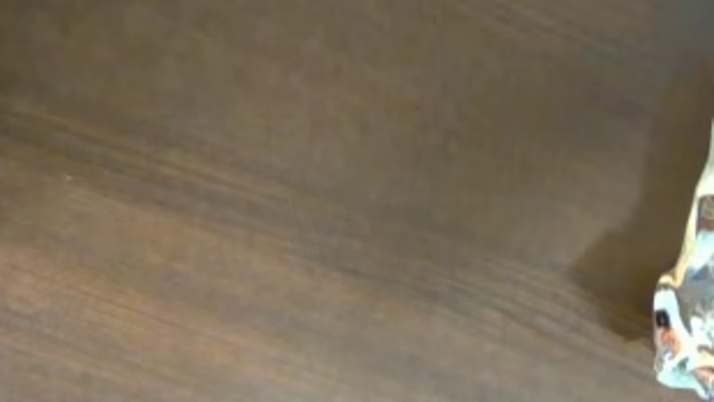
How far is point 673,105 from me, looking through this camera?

around 50.6 cm

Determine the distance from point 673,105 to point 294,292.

around 27.5 cm

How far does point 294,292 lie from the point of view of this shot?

around 43.9 cm

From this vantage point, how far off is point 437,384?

around 46.8 cm

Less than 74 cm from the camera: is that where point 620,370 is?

yep

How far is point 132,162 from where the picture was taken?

around 41.0 cm

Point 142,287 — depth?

around 41.4 cm

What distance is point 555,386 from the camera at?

around 49.1 cm

